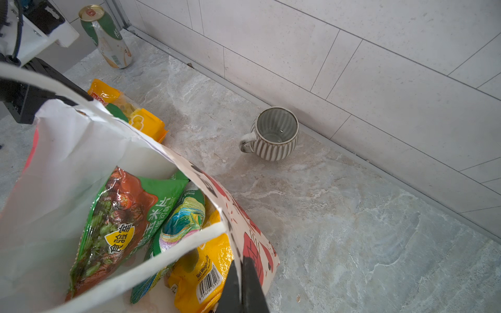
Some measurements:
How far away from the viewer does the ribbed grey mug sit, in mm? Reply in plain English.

That's 405 mm.

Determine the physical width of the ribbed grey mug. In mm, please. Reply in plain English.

About 92 mm across.

